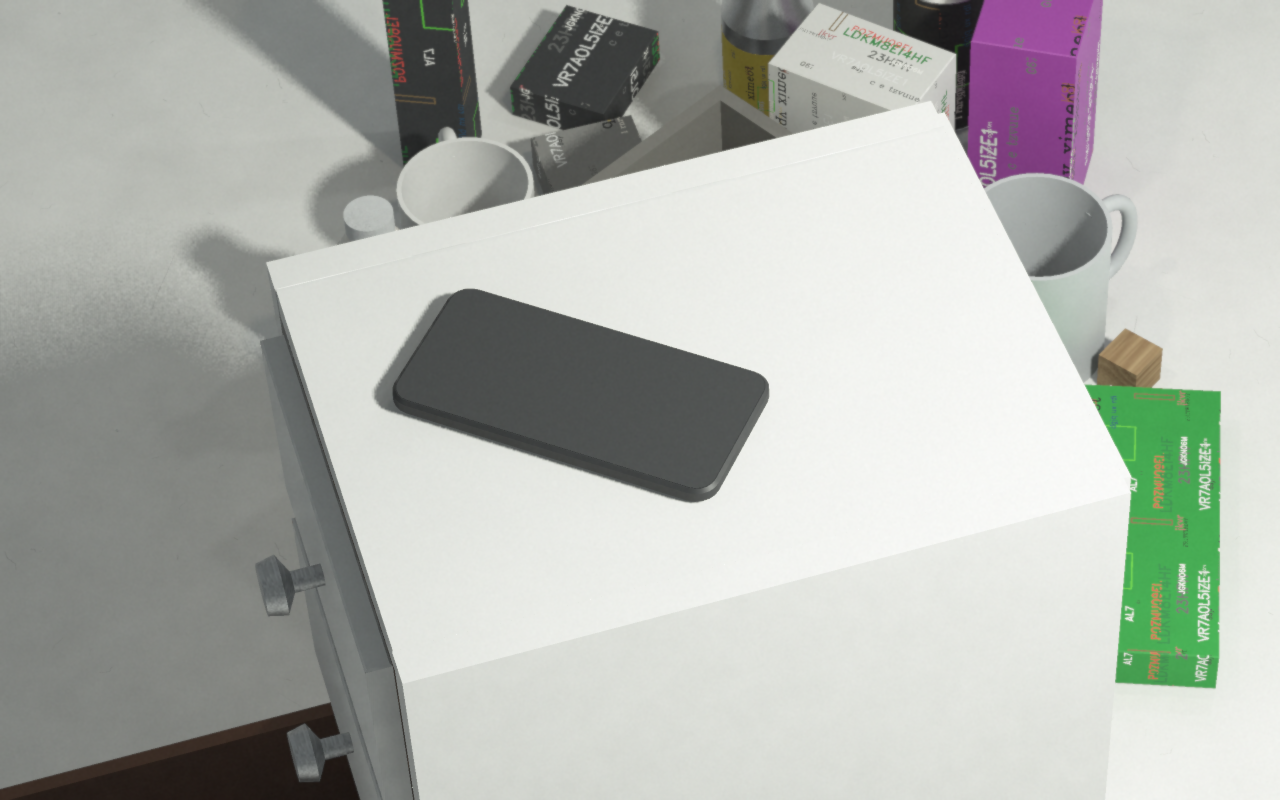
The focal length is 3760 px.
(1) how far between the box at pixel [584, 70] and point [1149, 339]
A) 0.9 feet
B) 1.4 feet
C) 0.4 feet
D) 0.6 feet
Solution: B
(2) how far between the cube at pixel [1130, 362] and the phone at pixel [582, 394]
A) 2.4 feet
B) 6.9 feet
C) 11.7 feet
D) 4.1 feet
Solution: A
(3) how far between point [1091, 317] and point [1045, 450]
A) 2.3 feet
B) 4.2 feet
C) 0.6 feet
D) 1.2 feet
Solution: A
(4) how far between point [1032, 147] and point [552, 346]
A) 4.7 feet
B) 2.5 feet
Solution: B
